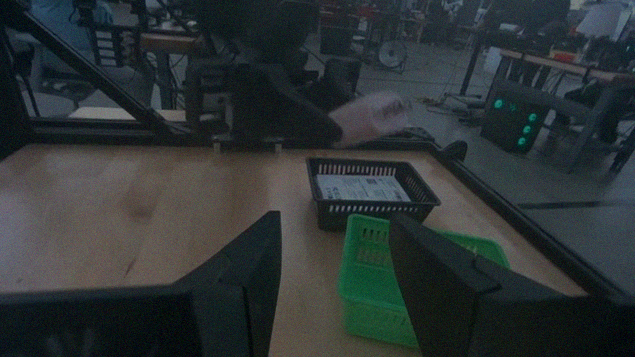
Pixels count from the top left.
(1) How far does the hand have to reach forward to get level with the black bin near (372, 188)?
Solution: 302 mm
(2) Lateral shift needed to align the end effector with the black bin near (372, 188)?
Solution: Right 64 mm
